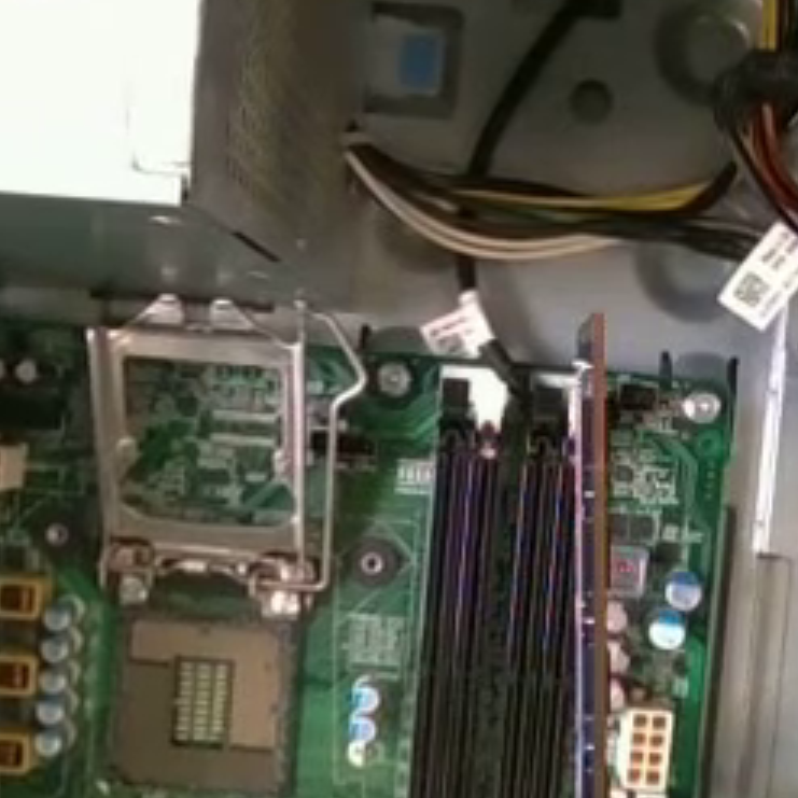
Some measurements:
what is distance of the CPU socket to the camera
Roughly 30.4 centimetres
Tell me the width of the CPU socket in the real world.
Roughly 4.3 centimetres
